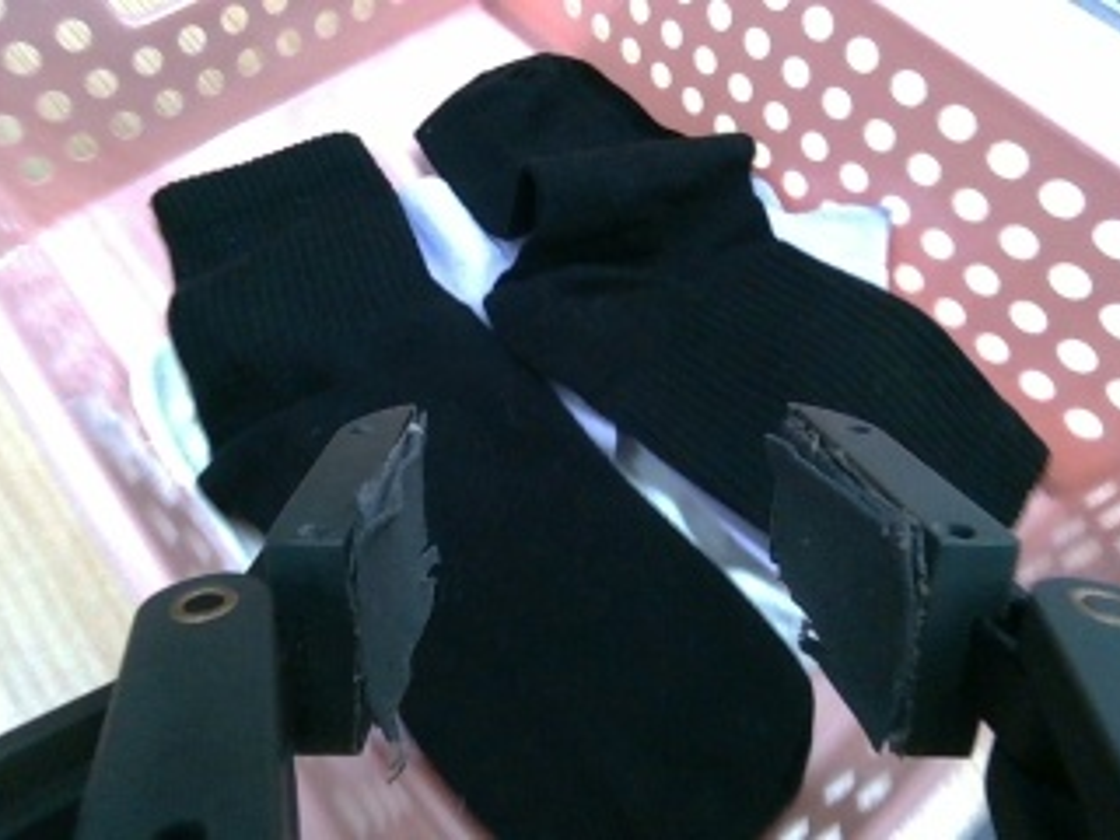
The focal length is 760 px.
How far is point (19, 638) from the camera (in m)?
0.195
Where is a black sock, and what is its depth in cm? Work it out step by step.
Pixel: (656, 306)
Edges: (438, 109), (1012, 517)
Apparent size = √((1012 - 438)² + (517 - 109)²) = 704 px
Physical size ≈ 20.9 cm
Depth = focal length × physical size / apparent size = 760 × 20.9 / 704 = 22.6 cm
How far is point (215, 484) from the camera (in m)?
0.178
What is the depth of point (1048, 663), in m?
0.061
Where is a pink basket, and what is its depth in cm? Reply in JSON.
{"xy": [1083, 250], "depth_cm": 17.8}
